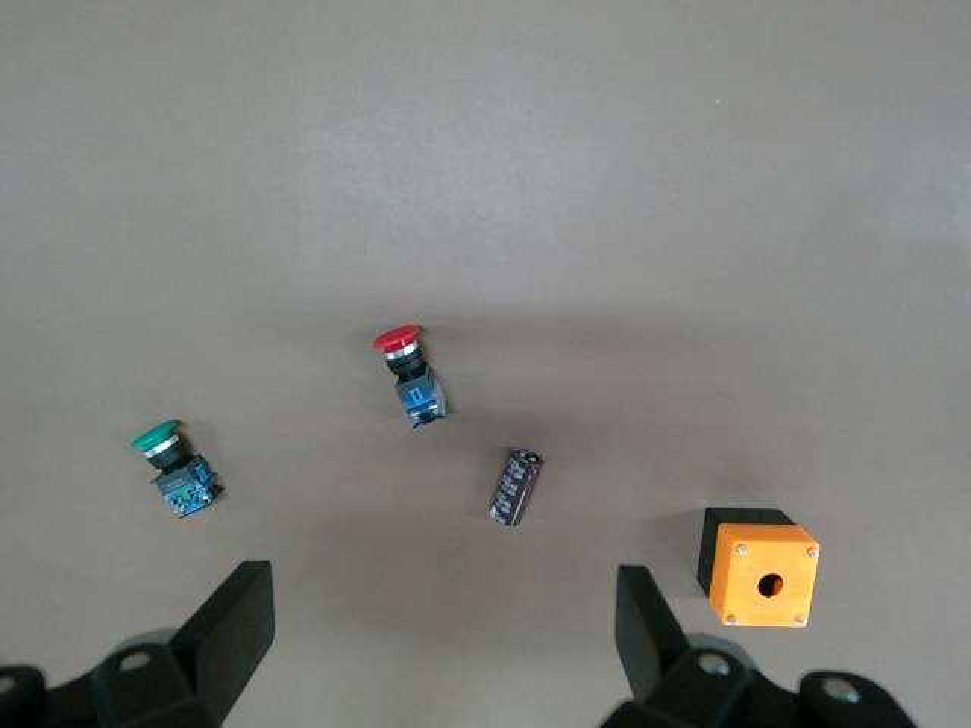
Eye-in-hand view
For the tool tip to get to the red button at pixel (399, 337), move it 57 mm to the left, 47 mm up and 313 mm forward.
